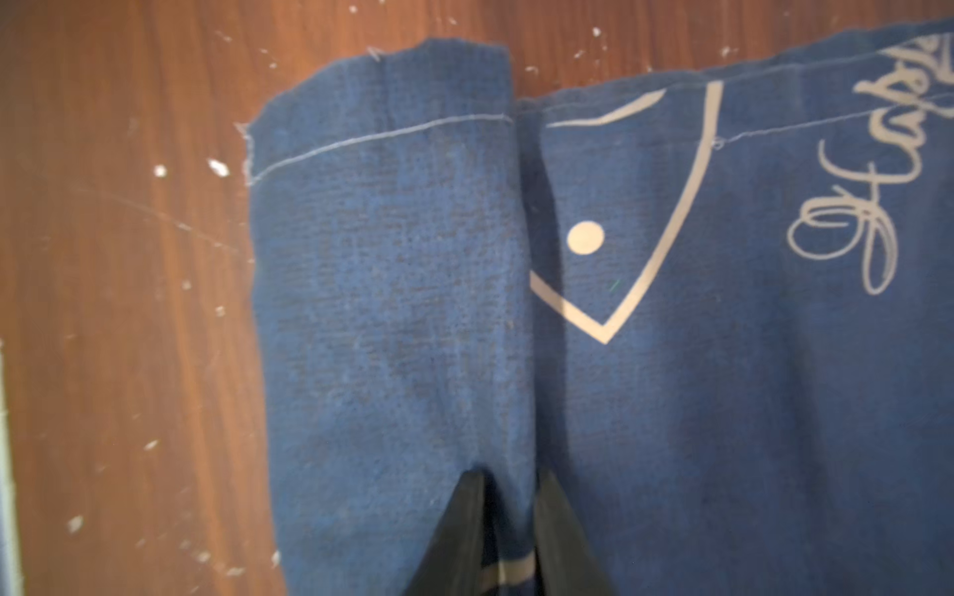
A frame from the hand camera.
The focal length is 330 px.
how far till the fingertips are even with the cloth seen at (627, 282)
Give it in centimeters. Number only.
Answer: 3.8
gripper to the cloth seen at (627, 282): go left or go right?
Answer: right
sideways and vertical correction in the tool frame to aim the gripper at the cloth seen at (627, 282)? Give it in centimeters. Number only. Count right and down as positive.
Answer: (4.1, -4.3)
